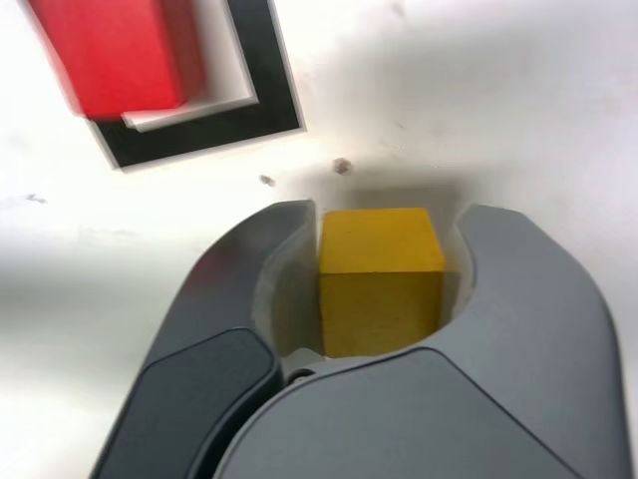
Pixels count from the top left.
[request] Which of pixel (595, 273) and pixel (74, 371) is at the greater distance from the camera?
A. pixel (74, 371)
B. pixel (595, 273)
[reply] A
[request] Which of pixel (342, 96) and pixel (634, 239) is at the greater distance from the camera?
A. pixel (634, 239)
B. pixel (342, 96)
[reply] A
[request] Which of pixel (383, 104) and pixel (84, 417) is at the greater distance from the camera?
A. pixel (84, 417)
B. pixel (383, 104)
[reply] A
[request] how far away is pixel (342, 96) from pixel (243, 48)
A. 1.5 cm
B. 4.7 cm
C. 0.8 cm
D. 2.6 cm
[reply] B
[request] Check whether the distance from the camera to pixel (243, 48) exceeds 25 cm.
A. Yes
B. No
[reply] B
